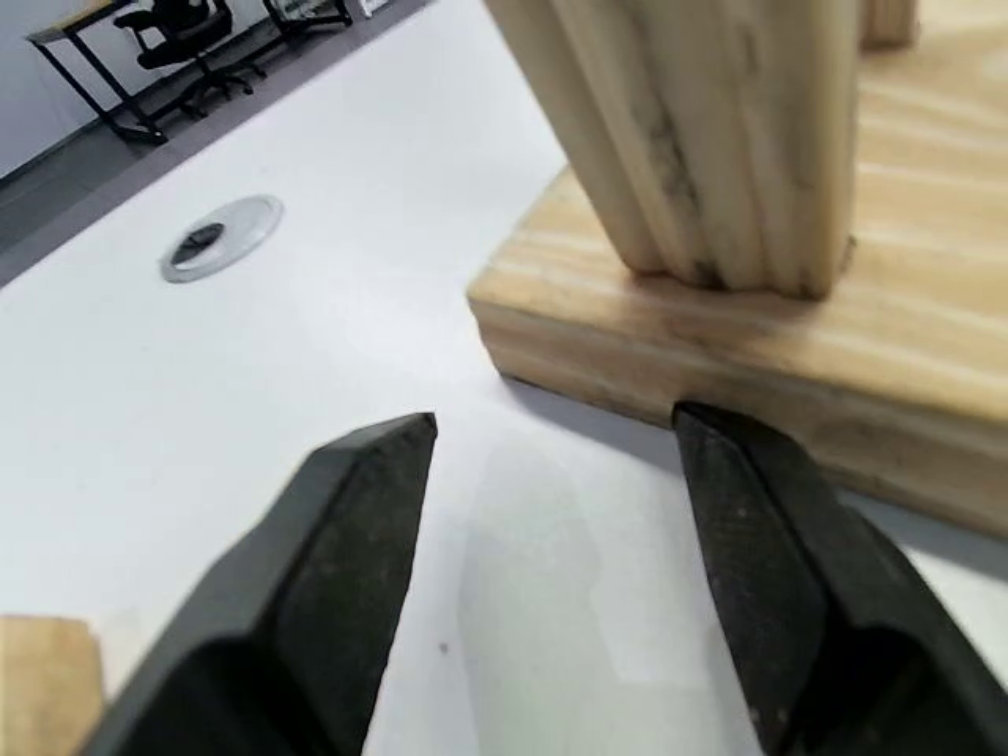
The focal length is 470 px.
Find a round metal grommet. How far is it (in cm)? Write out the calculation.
Position in the image: (221, 240)
Endpoints: (160, 274), (281, 203)
Apparent size = √((281 − 160)² + (274 − 203)²) = 140 px
Real size ≈ 7.1 cm
Distance = focal length × real size / apparent size = 470 × 7.1 / 140 = 23.8 cm
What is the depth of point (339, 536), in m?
0.061
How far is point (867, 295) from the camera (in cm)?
8.3
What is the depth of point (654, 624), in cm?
9.2
